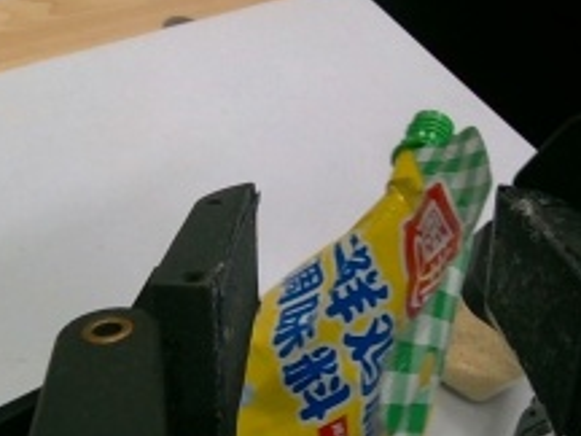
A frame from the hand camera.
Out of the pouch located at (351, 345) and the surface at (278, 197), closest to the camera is the pouch located at (351, 345).
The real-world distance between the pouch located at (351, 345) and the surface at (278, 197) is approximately 9 in.
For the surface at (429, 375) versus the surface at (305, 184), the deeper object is the surface at (305, 184).
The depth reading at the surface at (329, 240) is 16 in.
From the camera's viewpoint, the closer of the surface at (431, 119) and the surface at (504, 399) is the surface at (431, 119).
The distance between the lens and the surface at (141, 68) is 17 in.
